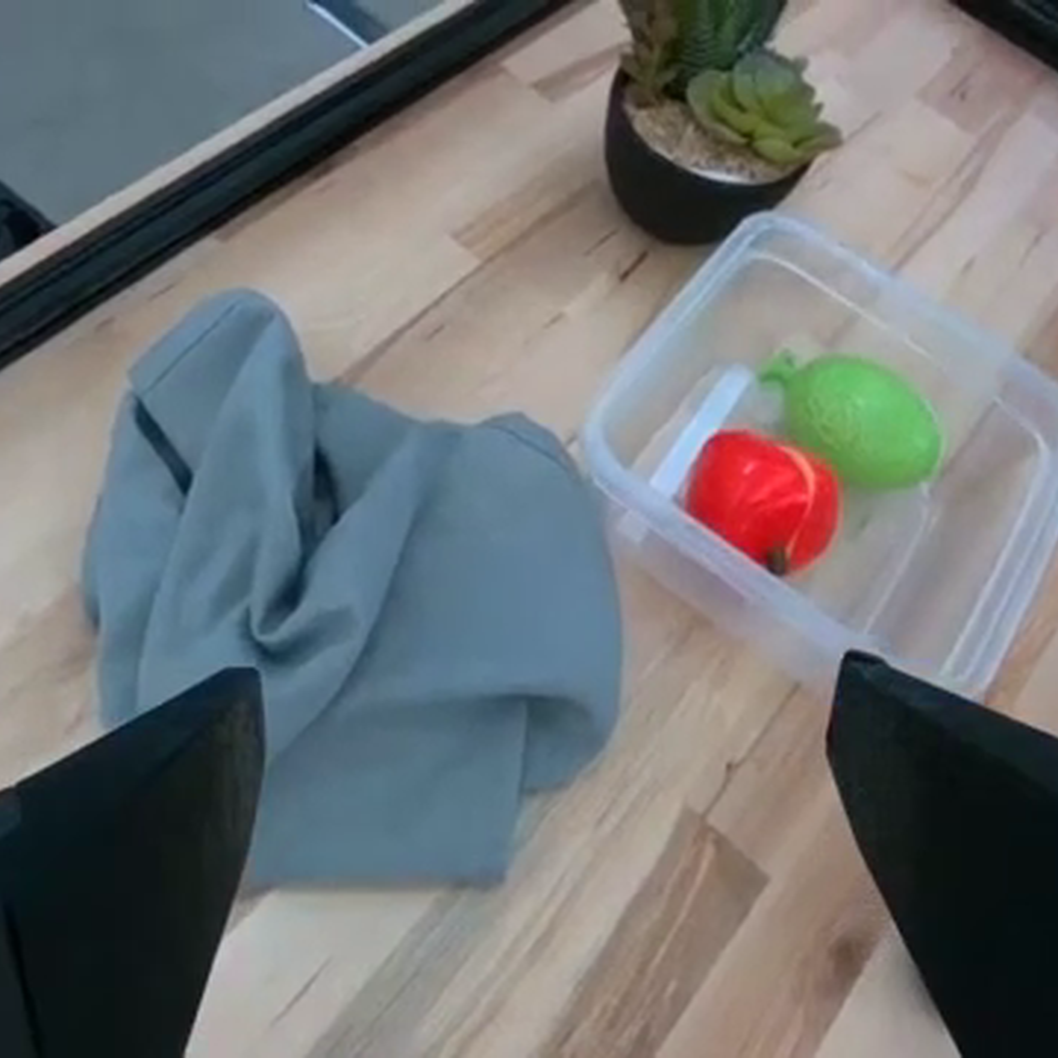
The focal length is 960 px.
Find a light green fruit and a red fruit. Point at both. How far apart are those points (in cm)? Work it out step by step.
Light green fruit: at (859, 415), depth ~ 40.1 cm
Red fruit: at (759, 489), depth ~ 36.0 cm
Offset across the image ~ 6.5 cm
Depth offset = 40.1 - 36.0 = 4.1 cm
Straight-line distance = sqrt(offset across the image**2 + depth offset**2) = sqrt(6.5**2 + 4.1**2) = 7.7 cm
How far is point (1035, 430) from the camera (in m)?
0.40
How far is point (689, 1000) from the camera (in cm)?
32.7
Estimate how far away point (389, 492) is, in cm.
32.6
